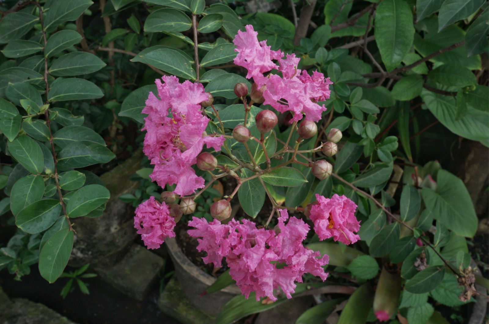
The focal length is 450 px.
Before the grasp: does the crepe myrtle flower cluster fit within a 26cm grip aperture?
Yes
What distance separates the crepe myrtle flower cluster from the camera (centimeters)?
About 28.6cm.
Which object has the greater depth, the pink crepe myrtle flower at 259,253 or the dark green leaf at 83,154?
The farther one is the dark green leaf.
